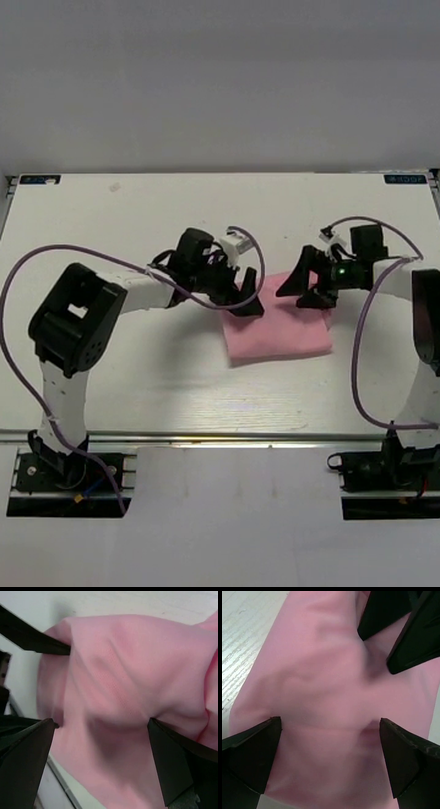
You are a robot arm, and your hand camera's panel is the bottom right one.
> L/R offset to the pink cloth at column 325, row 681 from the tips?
Left: 0.3 cm
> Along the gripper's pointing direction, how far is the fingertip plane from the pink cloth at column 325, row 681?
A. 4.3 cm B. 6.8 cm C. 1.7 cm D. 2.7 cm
D
